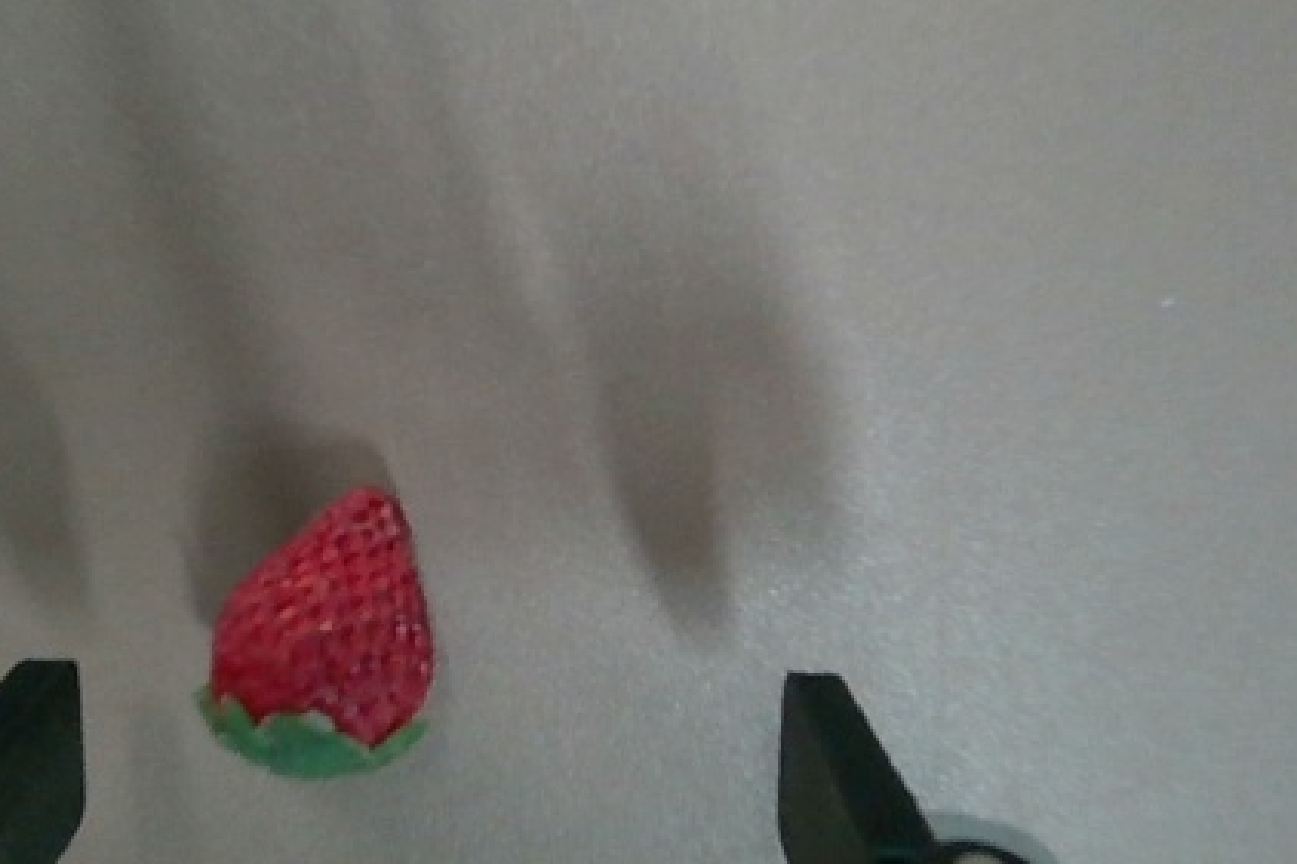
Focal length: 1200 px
1. How much jaw opening does the strawberry require? Tell me briefly.
About 2.9cm across.
2. i need the depth for the strawberry
Tell me briefly.
Somewhere near 15.0cm.
